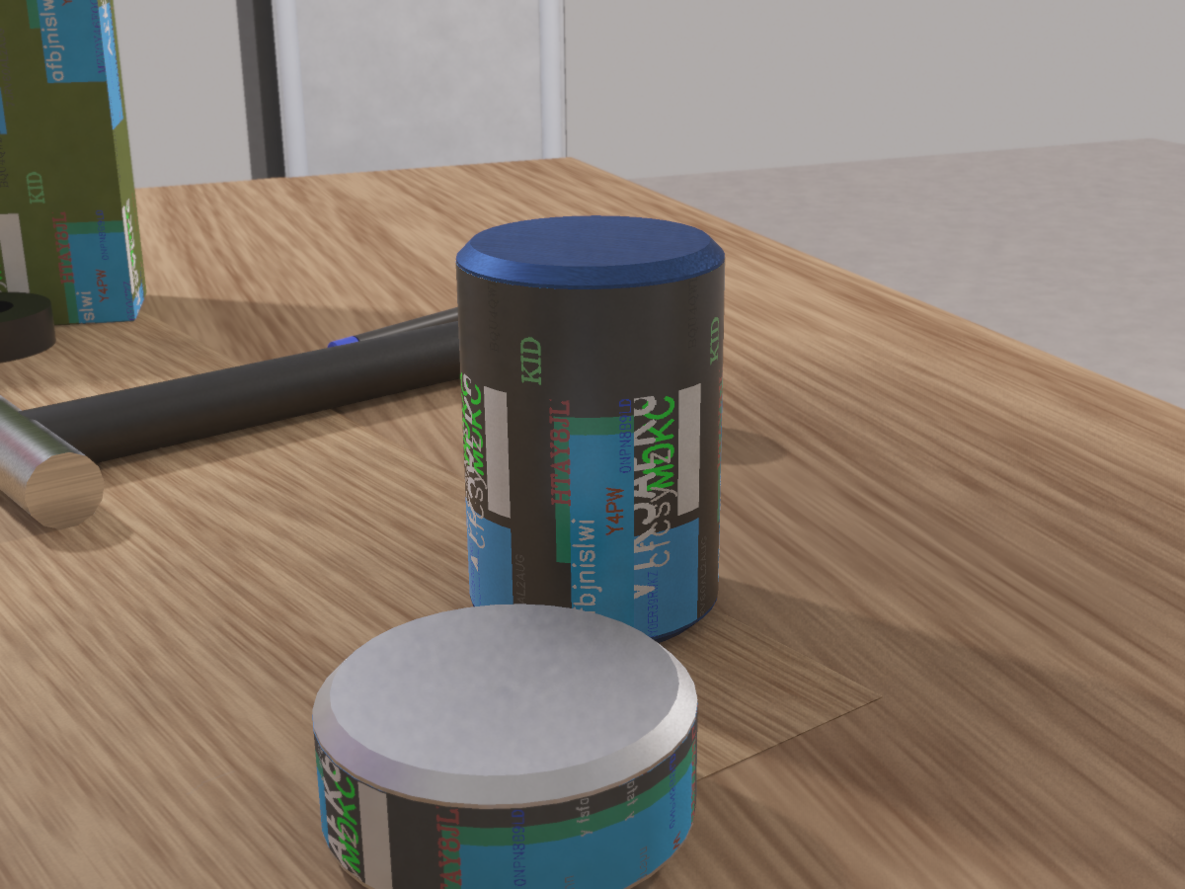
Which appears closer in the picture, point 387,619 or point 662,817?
point 662,817

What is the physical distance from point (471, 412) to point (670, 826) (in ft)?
0.455

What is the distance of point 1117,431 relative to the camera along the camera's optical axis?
588 mm

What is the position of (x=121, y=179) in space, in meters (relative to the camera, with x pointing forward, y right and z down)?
(0.745, -0.235, -0.132)

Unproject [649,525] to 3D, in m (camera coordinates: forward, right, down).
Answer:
(0.403, 0.015, 0.022)

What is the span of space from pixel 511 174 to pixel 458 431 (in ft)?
1.979

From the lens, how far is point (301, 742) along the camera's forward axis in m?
0.374

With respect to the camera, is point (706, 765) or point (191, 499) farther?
point (191, 499)

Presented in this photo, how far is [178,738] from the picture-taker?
0.377 metres

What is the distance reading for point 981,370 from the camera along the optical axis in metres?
0.665

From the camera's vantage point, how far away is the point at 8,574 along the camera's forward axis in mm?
471

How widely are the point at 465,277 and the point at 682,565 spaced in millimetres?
99

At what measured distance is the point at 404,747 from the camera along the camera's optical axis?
1.002 feet

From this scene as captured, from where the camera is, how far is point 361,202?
3.480 ft

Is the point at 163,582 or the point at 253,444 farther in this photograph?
the point at 253,444

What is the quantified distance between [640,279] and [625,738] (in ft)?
0.412

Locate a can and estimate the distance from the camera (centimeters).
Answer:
(593, 417), 38.9 centimeters

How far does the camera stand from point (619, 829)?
0.996ft
